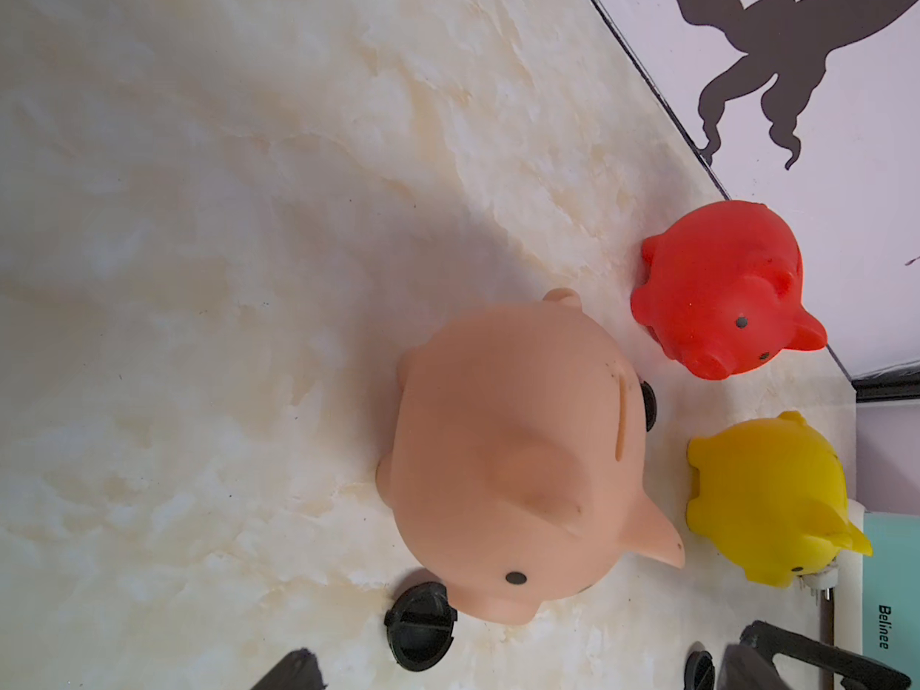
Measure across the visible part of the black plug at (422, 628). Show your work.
Actual size ≈ 3.5 cm
Opposite edges: (405, 592), (438, 662)
Size in the image = √((438 − 405)² + (662 − 592)²) = 77 px
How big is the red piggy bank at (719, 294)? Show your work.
Actual size ≈ 11.2 cm
Opposite edges: (693, 211), (745, 372)
Size in the image = √((745 − 693)² + (372 − 211)²) = 169 px
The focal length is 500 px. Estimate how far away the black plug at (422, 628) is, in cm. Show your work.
Distance from the camera = focal length × actual size ÷ size in the image = 500 × 3.5 ÷ 77 = 22.7 cm
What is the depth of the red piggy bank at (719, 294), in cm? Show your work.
Distance from the camera = focal length × actual size ÷ size in the image = 500 × 11.2 ÷ 169 = 33.1 cm
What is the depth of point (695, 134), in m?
0.501
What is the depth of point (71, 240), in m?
0.157
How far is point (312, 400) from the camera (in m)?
0.205
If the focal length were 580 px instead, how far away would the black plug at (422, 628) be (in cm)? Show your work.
Distance from the camera = focal length × actual size ÷ size in the image = 580 × 3.5 ÷ 77 = 26.4 cm
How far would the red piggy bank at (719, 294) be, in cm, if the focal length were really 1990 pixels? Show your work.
Distance from the camera = focal length × actual size ÷ size in the image = 1990 × 11.2 ÷ 169 = 131.9 cm
